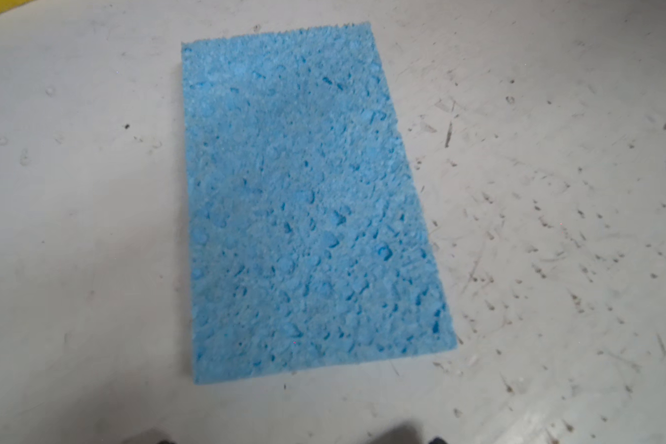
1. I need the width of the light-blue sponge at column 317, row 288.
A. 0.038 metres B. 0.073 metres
B.
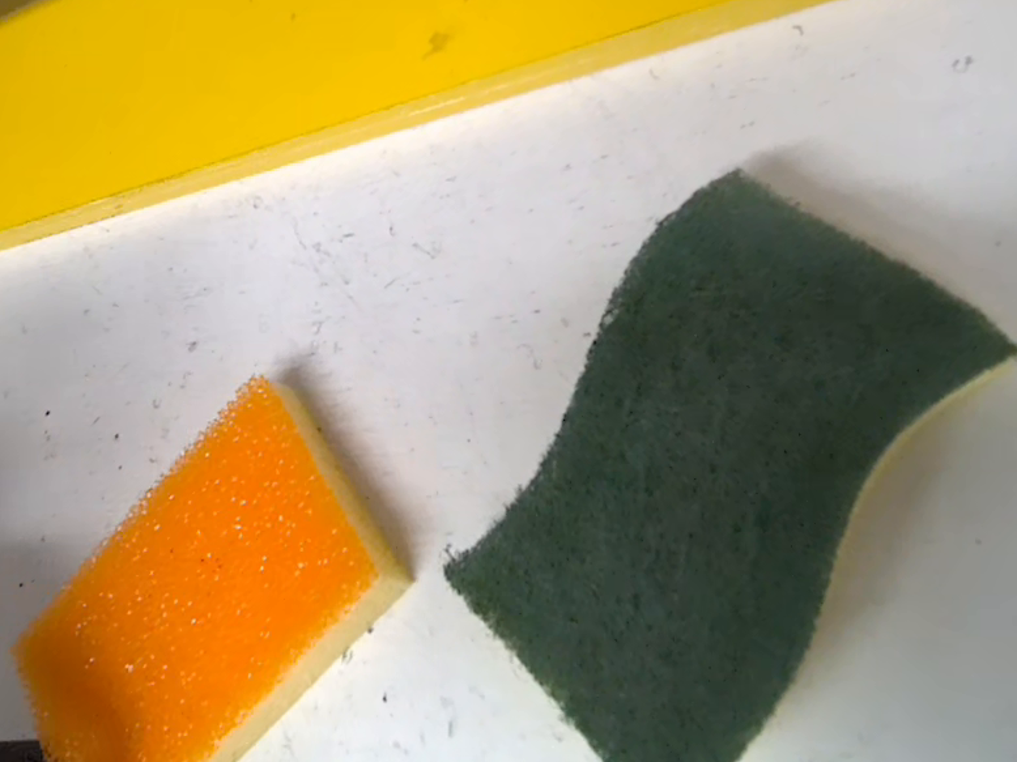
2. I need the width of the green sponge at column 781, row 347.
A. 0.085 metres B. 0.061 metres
B.
